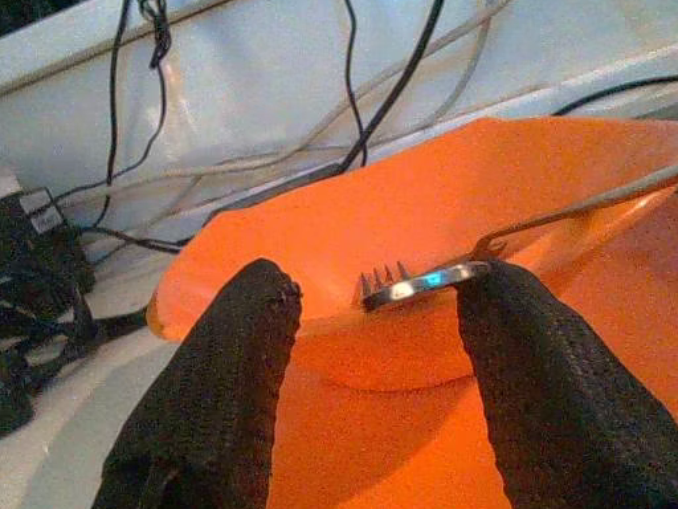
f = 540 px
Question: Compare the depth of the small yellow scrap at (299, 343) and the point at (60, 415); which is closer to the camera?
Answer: can't see any small yellow scrap

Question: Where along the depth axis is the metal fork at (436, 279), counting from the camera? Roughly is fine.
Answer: about 9cm

